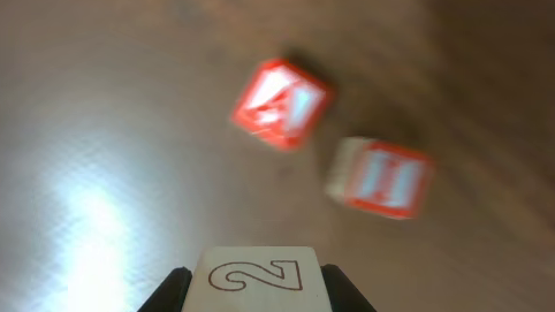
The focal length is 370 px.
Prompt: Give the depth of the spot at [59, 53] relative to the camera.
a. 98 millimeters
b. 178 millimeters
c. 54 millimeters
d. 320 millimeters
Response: b

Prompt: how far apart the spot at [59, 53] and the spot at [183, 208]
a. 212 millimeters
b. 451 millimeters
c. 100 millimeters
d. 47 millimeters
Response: c

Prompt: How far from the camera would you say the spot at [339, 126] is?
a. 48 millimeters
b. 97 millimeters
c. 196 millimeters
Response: c

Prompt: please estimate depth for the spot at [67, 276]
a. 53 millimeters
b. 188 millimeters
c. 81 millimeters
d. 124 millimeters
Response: b

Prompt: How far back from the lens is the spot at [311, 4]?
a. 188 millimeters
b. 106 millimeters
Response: a

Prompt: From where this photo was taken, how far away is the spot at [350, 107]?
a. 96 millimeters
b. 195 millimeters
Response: b

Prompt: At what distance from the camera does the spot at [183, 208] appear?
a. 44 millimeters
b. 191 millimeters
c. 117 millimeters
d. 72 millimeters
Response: b

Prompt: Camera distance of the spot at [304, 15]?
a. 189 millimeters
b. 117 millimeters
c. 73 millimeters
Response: a

